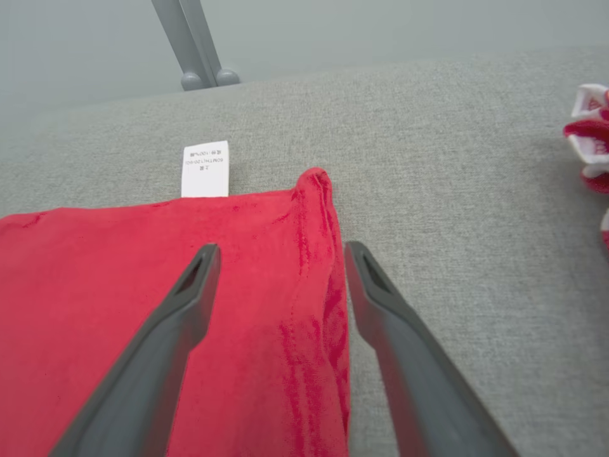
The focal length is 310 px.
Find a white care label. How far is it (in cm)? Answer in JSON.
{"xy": [204, 173], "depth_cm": 17.2}
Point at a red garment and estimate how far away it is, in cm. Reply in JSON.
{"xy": [13, 300], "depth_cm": 15.3}
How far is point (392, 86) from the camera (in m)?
0.22
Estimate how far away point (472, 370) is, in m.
0.11
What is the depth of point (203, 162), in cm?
17.3
